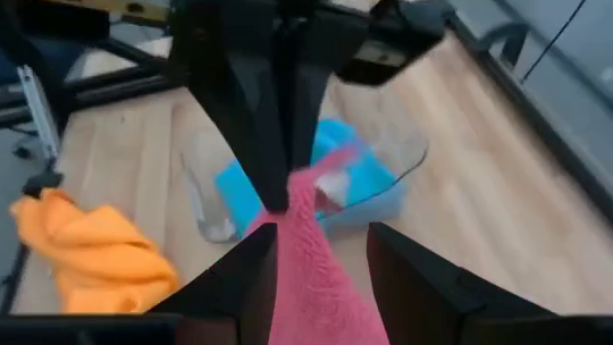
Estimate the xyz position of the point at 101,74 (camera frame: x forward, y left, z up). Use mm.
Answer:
(689, 396, 190)

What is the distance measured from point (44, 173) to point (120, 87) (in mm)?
202

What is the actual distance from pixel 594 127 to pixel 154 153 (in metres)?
1.76

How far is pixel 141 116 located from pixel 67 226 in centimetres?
25.1

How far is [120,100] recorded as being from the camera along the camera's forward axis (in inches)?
26.41

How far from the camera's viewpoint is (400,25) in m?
0.17

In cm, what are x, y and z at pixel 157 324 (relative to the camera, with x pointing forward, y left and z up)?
(3.4, 1.4, -1.4)

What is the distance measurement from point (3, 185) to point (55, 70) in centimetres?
153.9

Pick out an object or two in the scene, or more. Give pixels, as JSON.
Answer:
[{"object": "pink cloth", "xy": [319, 306]}]

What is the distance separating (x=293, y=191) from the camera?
135 mm

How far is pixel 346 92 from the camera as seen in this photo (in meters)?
0.61

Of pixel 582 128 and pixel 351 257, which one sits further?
pixel 582 128

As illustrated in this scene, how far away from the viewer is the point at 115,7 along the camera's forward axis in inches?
5.16

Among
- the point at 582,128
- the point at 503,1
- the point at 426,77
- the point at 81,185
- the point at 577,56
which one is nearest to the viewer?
the point at 81,185

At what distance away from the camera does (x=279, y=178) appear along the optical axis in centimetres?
13.4

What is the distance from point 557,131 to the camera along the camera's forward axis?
0.50 meters

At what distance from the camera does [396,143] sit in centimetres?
53.7

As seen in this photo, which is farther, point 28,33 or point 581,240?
point 581,240
